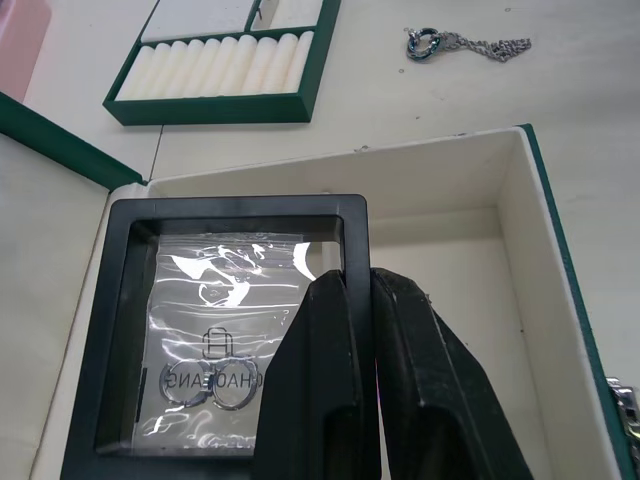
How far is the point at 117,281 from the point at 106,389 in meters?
0.03

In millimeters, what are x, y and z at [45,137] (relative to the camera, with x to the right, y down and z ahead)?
(-107, -40, 153)

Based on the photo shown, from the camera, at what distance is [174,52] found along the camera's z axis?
0.29 metres

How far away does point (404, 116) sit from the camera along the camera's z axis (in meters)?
0.23

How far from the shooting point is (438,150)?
5.94 inches

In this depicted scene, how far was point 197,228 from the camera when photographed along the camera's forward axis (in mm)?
110

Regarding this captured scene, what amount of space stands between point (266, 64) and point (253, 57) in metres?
0.01

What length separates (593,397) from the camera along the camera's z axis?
10.3 cm

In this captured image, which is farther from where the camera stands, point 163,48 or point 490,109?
point 163,48

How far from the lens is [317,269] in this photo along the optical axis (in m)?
0.11

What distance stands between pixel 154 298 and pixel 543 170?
0.14 m

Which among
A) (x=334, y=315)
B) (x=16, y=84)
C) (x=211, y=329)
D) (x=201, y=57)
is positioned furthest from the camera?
(x=16, y=84)

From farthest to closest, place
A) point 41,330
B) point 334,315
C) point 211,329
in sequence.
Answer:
1. point 41,330
2. point 211,329
3. point 334,315

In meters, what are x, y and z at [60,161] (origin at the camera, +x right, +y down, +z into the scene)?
(-0.109, -0.033, 0.165)

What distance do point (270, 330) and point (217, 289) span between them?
0.060 feet

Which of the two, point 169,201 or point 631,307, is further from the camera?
point 631,307

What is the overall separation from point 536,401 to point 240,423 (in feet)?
0.40

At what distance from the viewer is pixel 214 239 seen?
112mm

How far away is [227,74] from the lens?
0.877 ft

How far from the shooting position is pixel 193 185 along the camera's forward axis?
180 millimetres

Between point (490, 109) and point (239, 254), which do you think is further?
point (490, 109)

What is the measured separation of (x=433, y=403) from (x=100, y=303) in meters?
0.08

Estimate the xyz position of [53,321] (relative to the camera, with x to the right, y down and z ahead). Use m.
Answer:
(-0.108, 0.033, 0.159)
